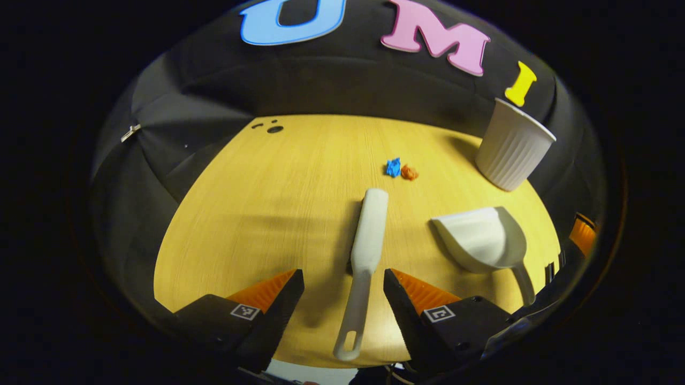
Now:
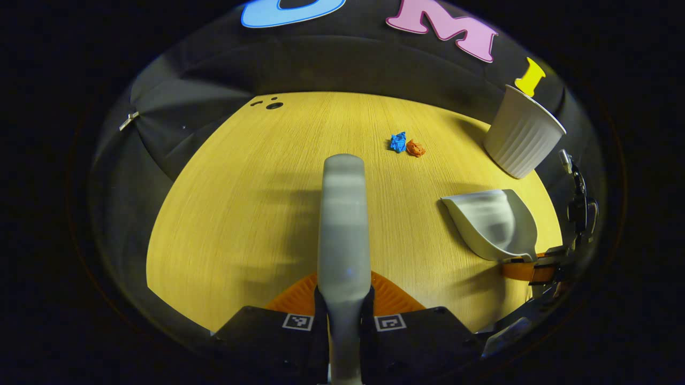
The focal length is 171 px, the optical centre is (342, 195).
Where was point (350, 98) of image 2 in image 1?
[347, 122]
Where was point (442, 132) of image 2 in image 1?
[434, 152]
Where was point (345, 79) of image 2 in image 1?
[342, 102]
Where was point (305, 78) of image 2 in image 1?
[304, 101]
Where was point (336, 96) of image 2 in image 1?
[334, 119]
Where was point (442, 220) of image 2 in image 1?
[434, 240]
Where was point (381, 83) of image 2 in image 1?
[376, 105]
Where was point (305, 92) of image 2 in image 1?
[304, 115]
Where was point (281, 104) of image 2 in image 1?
[282, 127]
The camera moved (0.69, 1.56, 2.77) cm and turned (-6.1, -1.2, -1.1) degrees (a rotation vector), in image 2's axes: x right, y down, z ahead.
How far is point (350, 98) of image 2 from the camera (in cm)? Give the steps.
Match in image 1: (347, 122)
Lens distortion: too large to triangulate
Depth ≈ 44.8 cm
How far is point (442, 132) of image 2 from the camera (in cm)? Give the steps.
Match in image 1: (434, 152)
Lens distortion: too large to triangulate
Depth ≈ 37.7 cm
